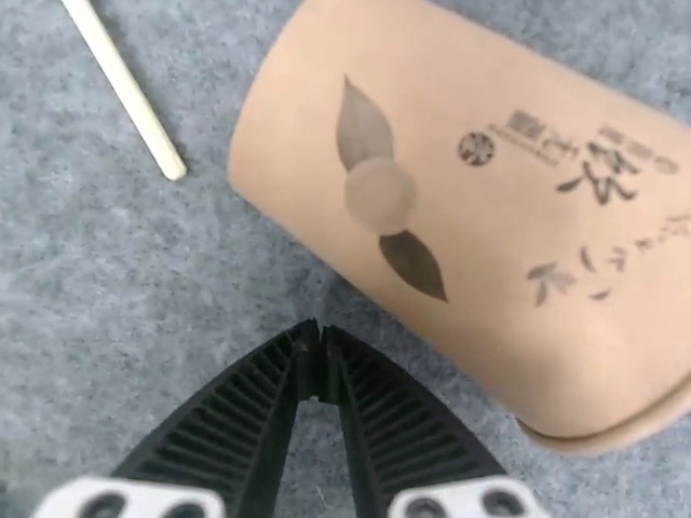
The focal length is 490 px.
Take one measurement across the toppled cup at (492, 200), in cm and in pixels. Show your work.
Physical size: about 5.6 cm
Edge pixels: (426, 339), (558, 64)
Apparent size = sqrt((558 - 426)^2 + (339 - 64)^2) = 305 px
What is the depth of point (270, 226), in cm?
13.3
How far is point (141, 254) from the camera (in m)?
0.127
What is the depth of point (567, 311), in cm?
7.8
